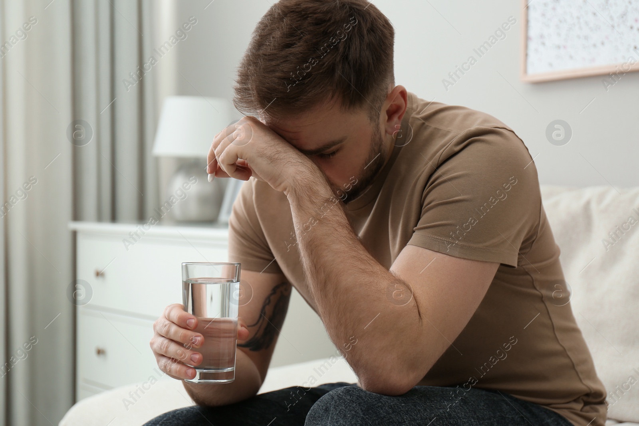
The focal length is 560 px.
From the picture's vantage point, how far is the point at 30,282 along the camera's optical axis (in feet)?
7.02

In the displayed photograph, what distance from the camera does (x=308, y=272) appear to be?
81 cm

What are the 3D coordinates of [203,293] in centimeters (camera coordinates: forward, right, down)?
(74, -15, 11)

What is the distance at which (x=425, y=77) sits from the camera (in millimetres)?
1732

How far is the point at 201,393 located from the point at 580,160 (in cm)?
108

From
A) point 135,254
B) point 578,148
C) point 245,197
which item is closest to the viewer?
point 245,197

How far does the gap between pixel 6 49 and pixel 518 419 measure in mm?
2094

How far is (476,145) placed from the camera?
0.84 meters

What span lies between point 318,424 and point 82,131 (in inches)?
76.3

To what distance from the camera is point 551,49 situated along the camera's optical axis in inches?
57.4

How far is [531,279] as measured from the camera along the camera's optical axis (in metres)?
0.88

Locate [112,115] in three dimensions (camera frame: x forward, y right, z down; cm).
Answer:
(241, -89, -42)

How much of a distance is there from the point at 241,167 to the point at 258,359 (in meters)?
0.38

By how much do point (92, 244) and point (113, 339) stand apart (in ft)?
1.23

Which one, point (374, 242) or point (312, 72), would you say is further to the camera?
point (374, 242)

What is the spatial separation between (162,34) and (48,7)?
54 centimetres

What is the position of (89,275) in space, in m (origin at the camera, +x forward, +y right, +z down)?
(2.14, -0.88, 0.24)

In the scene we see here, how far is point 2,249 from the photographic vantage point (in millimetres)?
2039

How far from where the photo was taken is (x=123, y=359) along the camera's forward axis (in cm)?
198

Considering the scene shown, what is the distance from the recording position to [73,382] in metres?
2.27

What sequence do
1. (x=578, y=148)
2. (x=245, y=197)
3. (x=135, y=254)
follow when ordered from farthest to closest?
(x=135, y=254)
(x=578, y=148)
(x=245, y=197)

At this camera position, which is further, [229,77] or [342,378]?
[229,77]

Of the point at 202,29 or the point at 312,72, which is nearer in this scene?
the point at 312,72
